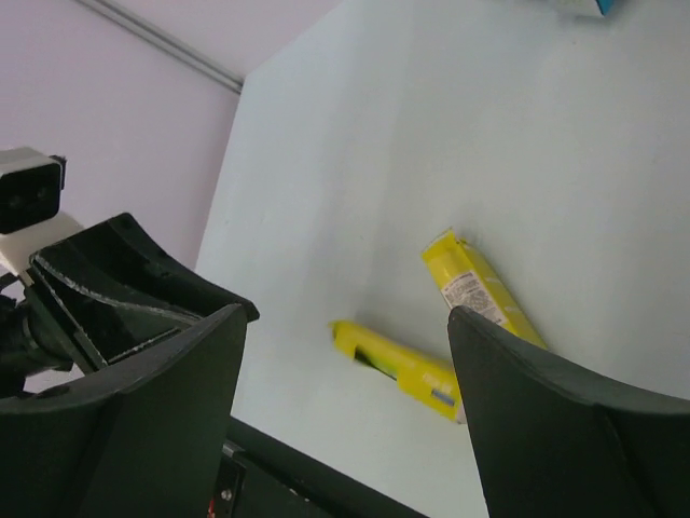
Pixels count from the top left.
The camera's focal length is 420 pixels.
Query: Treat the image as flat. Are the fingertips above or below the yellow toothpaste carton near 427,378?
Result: above
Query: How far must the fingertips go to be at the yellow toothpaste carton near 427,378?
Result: 21.5 centimeters
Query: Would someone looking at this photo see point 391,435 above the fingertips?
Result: no
